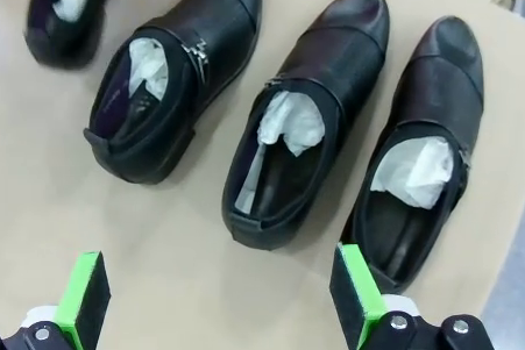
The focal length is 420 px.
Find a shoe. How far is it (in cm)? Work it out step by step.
Location: (304, 112)
Endpoints: (261, 92), (345, 136)
Size in pixels = √((345 − 261)² + (136 − 92)²) = 95 px
True size ≈ 7.4 cm
Distance = focal length × true size ÷ size in pixels = 420 × 7.4 ÷ 95 = 32.7 cm
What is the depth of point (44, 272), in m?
0.42
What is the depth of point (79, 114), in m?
0.46
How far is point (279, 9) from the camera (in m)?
0.43
